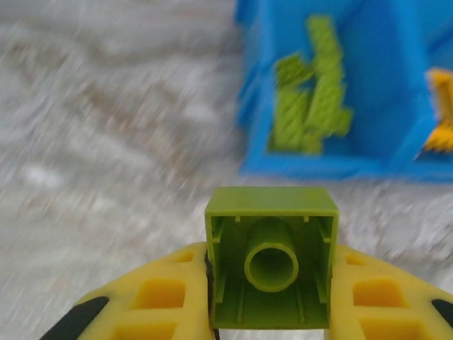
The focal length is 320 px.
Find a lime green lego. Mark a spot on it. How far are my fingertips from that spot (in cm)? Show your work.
Where the fingertips would meet: pixel (268, 265), depth ≈ 9.3 cm
Lime green lego: pixel (273, 234), depth ≈ 7.4 cm
Forward = object depth − fingertip depth = 7.4 − 9.3 = -1.9 cm
Right of the fingertips ≈ 0.1 cm
Down from the fingertips ≈ -1.4 cm
Total distance = √(forward² + right² + down²) = √((-1.9)² + 0.1² + (-1.4)²) = 2.4 cm
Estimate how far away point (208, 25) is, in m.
0.38
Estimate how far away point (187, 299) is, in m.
0.06
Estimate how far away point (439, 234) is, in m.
0.38
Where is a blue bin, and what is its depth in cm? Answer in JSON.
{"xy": [410, 15], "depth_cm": 31.3}
